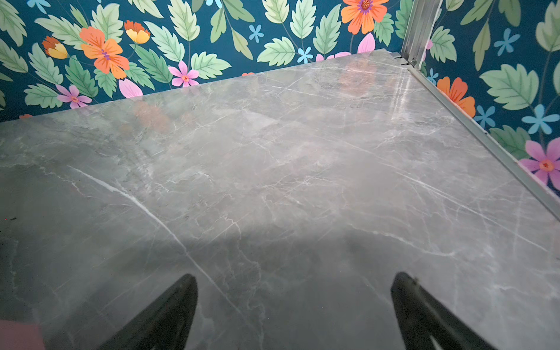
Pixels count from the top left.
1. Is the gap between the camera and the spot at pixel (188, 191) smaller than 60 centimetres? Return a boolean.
True
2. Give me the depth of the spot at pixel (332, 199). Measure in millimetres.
About 201 millimetres from the camera.
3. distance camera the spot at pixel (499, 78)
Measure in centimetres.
I'd estimate 26.3 centimetres.
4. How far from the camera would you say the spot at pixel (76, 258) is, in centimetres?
Its depth is about 21.1 centimetres.
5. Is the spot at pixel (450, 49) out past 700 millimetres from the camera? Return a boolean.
False
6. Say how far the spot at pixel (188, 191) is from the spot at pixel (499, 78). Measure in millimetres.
Somewhere around 441 millimetres.
